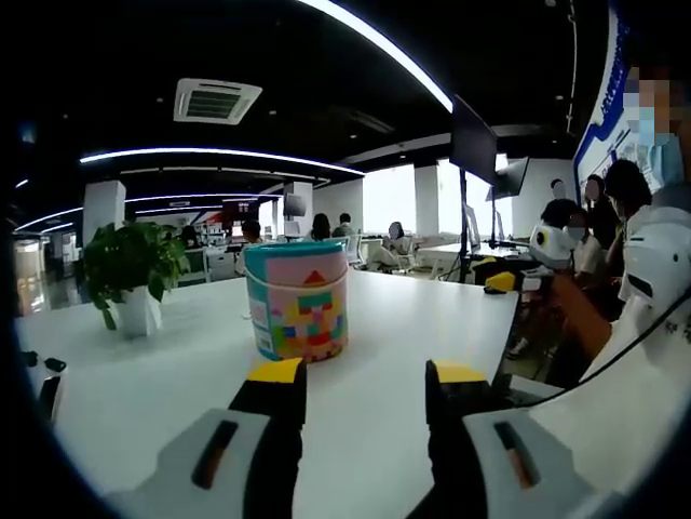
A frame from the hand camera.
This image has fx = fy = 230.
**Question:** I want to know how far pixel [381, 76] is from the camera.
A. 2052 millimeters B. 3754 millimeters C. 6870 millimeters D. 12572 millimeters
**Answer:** A. 2052 millimeters

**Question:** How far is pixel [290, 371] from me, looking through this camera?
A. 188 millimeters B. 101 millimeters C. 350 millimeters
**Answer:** B. 101 millimeters

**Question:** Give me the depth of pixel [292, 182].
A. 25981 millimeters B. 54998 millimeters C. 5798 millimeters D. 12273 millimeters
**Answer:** C. 5798 millimeters

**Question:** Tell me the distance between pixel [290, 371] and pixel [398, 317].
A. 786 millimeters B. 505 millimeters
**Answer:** B. 505 millimeters

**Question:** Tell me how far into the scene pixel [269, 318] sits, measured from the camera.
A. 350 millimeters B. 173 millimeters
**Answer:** A. 350 millimeters

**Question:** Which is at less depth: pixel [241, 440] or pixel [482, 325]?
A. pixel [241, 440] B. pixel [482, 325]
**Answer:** A. pixel [241, 440]

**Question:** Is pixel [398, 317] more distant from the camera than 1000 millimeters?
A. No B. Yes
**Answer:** A. No

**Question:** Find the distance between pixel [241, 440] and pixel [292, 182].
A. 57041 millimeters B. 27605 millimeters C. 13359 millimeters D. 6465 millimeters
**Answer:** D. 6465 millimeters

